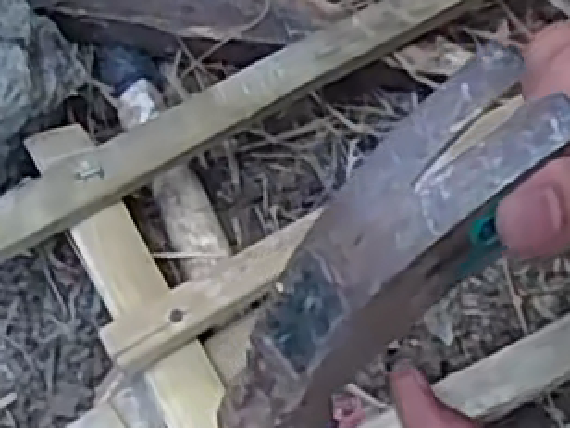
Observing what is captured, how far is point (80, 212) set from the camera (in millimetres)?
368

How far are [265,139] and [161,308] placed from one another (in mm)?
111

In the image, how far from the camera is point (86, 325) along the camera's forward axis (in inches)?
14.99

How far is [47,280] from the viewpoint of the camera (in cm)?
39.0

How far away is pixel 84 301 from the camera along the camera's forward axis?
0.39 meters

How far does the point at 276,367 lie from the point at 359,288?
1.56 inches

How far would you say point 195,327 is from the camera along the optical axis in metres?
0.35

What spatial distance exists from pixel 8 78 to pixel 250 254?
10.7 cm

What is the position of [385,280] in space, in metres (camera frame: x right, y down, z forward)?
(0.022, 0.014, 0.231)

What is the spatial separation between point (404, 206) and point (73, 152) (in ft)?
0.61

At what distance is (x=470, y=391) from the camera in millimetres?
365

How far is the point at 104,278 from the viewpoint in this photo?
364 mm

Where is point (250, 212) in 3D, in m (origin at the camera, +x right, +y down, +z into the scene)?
(-0.014, -0.001, 0.422)

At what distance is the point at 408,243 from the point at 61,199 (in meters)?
0.17

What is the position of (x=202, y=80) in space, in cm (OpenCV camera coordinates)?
(-3.5, -5.7, 44.0)

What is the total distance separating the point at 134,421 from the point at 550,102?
0.19 m

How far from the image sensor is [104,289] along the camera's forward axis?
0.36m

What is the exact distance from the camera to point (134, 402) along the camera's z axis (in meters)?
0.35
